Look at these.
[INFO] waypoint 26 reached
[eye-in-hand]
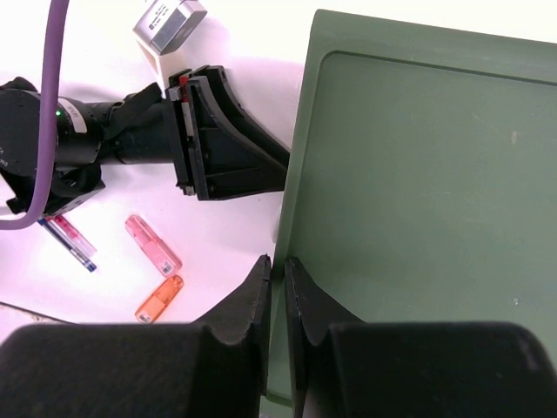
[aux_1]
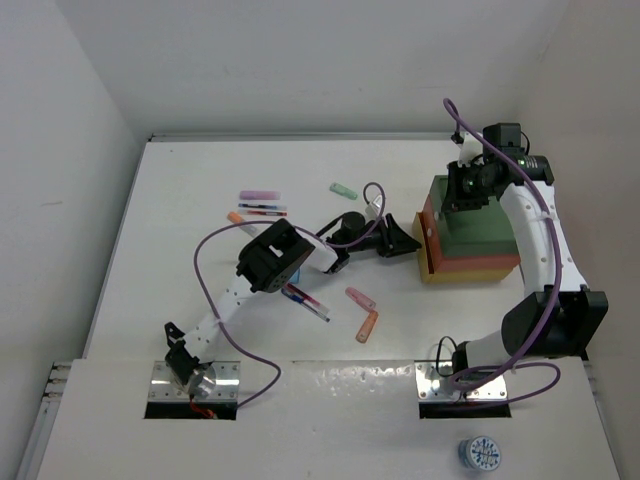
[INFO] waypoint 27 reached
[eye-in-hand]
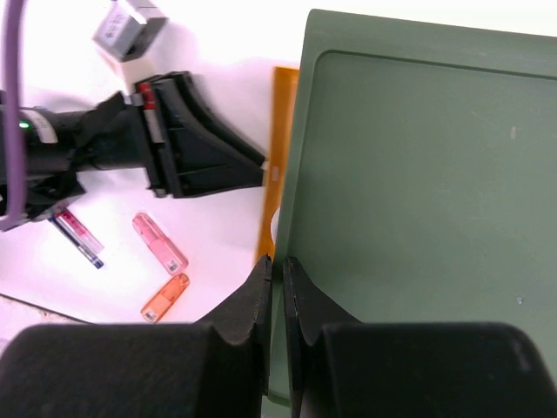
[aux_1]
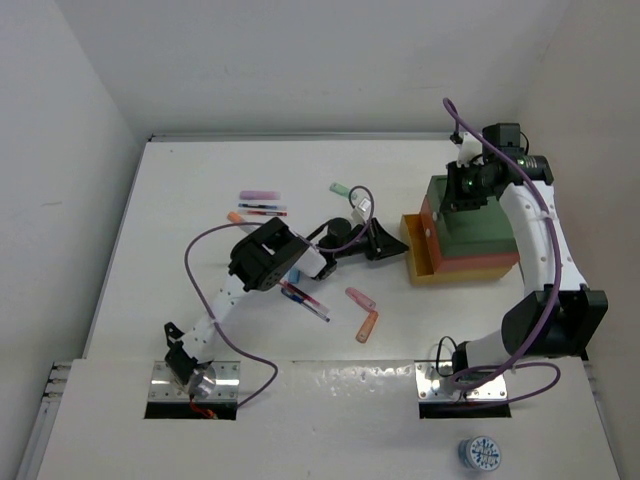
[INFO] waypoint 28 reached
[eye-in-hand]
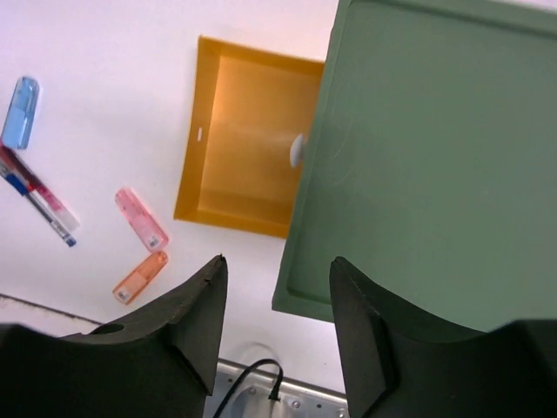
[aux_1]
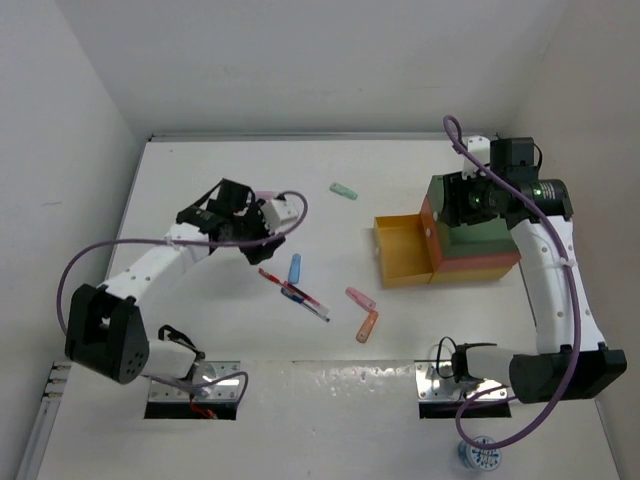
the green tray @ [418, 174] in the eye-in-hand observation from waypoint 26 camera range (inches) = 5
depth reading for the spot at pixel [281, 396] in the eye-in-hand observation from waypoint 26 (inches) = 7
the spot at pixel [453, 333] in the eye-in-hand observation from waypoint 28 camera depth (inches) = 3
